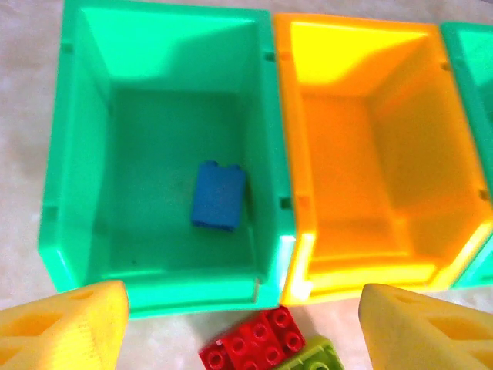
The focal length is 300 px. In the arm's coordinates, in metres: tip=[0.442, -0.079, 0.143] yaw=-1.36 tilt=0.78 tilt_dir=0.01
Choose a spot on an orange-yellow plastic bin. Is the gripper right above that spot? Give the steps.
Orange-yellow plastic bin: pixel (393, 210)
Spot straight below the gripper: (214, 290)
Offset right in the image ~ 0.149 m
Offset up in the image ~ 0.062 m
Image right, in the arm's axes = (cos(yaw), sin(yaw)) = (cos(-1.36), sin(-1.36)) = (0.209, -0.978)
Image up, in the arm's axes = (-sin(yaw), cos(yaw)) = (0.978, 0.209)
Move = offset right * image right + offset up * image up = 0.149 * (0.209, -0.978) + 0.062 * (0.978, 0.209) = (0.092, -0.133) m
Goal = tip + move = (0.442, -0.079) + (0.092, -0.133) = (0.534, -0.212) m
Length of the move = sqrt(0.092**2 + (-0.133)**2) = 0.162 m
Lined up (within 0.02 m)? 0.162 >= 0.02, so no
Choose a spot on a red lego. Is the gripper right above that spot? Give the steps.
Red lego: pixel (266, 339)
Spot straight below the gripper: (214, 290)
Offset right in the image ~ 0.037 m
Offset up in the image ~ -0.031 m
Image right, in the arm's axes = (cos(yaw), sin(yaw)) = (cos(-1.36), sin(-1.36)) = (0.209, -0.978)
Image up, in the arm's axes = (-sin(yaw), cos(yaw)) = (0.978, 0.209)
Move = offset right * image right + offset up * image up = 0.037 * (0.209, -0.978) + (-0.031) * (0.978, 0.209) = (-0.023, -0.043) m
Goal = tip + move = (0.442, -0.079) + (-0.023, -0.043) = (0.419, -0.122) m
Length of the move = sqrt((-0.023)**2 + (-0.043)**2) = 0.049 m
Lined up (within 0.02 m)? 0.049 >= 0.02, so no
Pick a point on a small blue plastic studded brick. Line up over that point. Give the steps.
Small blue plastic studded brick: pixel (219, 188)
Spot straight below the gripper: (214, 290)
Offset right in the image ~ 0.003 m
Offset up in the image ~ 0.064 m
Image right, in the arm's axes = (cos(yaw), sin(yaw)) = (cos(-1.36), sin(-1.36)) = (0.209, -0.978)
Image up, in the arm's axes = (-sin(yaw), cos(yaw)) = (0.978, 0.209)
Move = offset right * image right + offset up * image up = 0.003 * (0.209, -0.978) + 0.064 * (0.978, 0.209) = (0.063, 0.010) m
Goal = tip + move = (0.442, -0.079) + (0.063, 0.010) = (0.505, -0.069) m
Length of the move = sqrt(0.063**2 + 0.010**2) = 0.064 m
Already lined up (within 0.02 m)? 0.064 >= 0.02, so no
